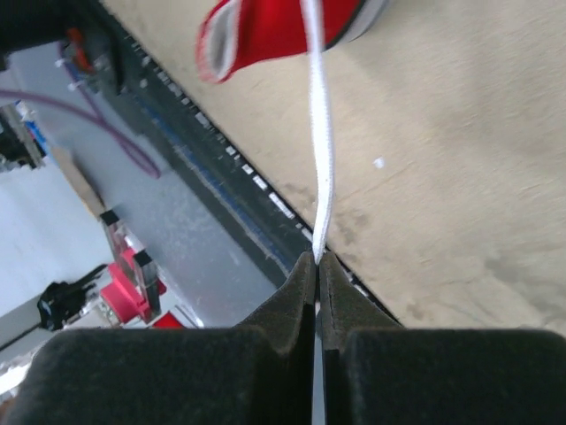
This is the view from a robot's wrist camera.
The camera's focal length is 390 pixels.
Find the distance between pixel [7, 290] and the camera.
About 2.441 metres

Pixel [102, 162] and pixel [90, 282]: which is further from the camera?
Pixel [90, 282]

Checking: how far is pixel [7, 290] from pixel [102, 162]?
About 2.322 metres

